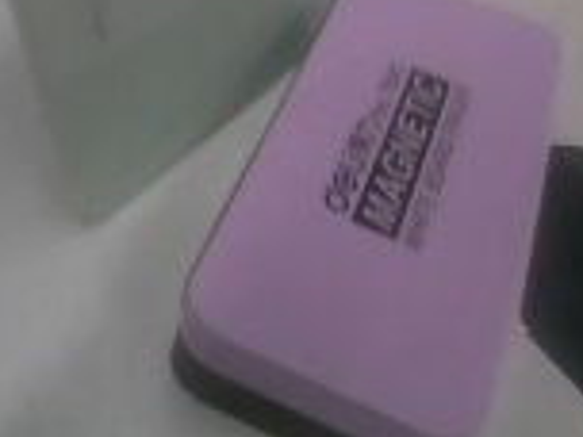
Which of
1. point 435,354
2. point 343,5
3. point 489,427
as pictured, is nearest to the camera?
point 435,354

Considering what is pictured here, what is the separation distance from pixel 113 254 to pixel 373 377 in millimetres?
61

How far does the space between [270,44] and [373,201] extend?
6.2cm

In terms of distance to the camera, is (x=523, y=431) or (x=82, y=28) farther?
(x=523, y=431)

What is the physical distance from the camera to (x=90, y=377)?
15.6cm

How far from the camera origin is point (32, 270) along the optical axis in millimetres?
166

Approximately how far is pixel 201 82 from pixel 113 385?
0.071 m

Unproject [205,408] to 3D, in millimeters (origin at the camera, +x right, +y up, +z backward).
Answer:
(-17, -35, -159)

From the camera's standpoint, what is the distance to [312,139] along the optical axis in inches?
6.58

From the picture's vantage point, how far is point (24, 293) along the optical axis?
0.532 ft

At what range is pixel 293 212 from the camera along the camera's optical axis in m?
0.156

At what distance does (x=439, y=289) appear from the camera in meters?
0.155

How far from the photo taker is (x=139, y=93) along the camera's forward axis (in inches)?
6.75

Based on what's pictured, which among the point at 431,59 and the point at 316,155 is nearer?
the point at 316,155

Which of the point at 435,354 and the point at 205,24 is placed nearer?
the point at 435,354

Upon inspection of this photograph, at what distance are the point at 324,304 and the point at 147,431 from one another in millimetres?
40

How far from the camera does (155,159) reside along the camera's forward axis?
184 mm

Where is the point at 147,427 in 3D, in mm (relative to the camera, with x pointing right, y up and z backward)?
(-27, -38, -154)

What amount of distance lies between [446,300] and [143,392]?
5.6 centimetres

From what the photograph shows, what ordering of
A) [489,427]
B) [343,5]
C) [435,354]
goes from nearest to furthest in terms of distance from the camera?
[435,354], [489,427], [343,5]

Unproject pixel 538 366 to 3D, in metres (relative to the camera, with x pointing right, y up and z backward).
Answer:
(0.047, -0.029, -0.185)

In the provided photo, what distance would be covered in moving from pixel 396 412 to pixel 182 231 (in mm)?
62

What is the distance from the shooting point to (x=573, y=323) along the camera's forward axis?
96 mm
